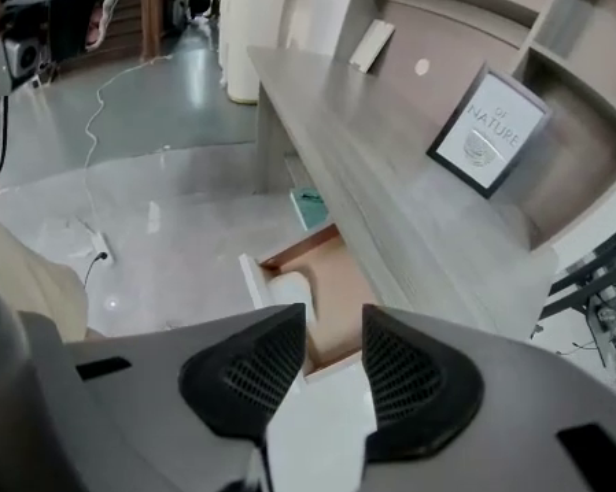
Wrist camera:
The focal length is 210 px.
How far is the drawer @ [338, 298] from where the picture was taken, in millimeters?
336 millimeters.
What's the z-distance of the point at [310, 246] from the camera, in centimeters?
35.4 centimeters, roughly.
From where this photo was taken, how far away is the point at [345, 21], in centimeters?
Close to 45.8 centimeters.
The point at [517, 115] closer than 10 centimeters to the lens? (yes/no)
no
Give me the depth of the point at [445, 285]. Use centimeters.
It's 20.0 centimeters away.
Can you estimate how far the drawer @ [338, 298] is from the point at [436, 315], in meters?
Around 0.172 meters.
